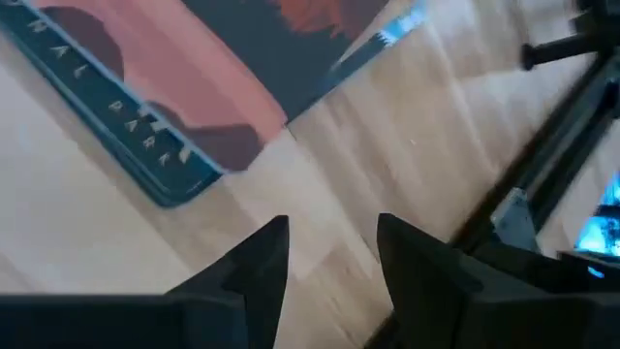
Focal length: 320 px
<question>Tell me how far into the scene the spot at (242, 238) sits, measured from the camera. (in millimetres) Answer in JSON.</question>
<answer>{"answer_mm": 190}</answer>
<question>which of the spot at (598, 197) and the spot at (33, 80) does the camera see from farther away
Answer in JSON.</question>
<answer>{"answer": "spot at (598, 197)"}</answer>
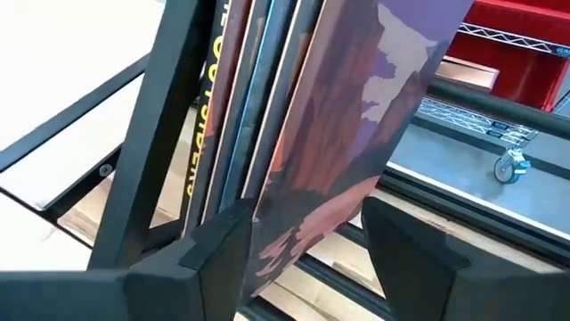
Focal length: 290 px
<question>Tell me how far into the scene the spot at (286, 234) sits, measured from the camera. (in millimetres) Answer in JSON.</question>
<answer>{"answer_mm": 163}</answer>
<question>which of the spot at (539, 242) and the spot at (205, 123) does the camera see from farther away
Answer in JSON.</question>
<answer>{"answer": "spot at (539, 242)"}</answer>
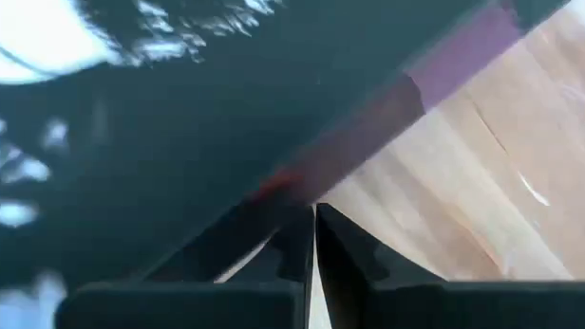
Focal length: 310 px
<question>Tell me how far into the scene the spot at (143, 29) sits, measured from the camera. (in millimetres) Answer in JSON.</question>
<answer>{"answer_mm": 103}</answer>
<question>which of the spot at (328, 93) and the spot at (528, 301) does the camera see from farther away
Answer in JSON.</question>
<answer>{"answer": "spot at (328, 93)"}</answer>
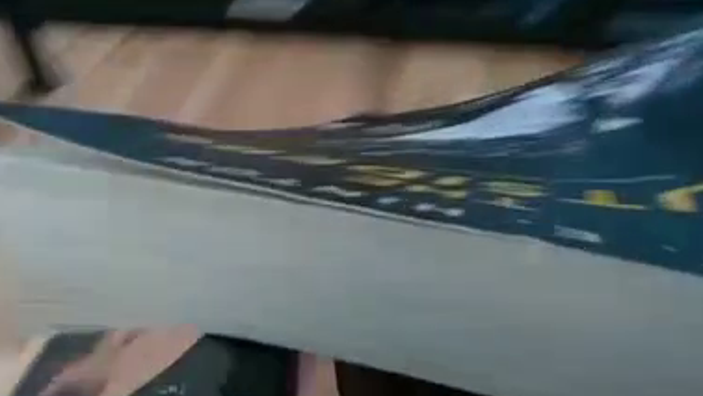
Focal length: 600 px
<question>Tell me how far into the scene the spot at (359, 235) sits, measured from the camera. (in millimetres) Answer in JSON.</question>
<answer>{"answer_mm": 72}</answer>
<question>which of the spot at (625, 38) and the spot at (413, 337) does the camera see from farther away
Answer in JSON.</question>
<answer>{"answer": "spot at (625, 38)"}</answer>
